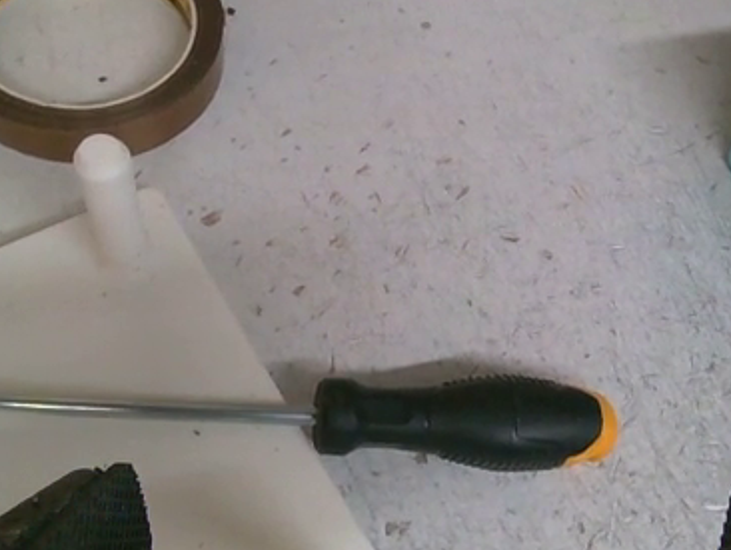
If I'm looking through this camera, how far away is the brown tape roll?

11.9 inches.

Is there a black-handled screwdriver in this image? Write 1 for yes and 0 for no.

1

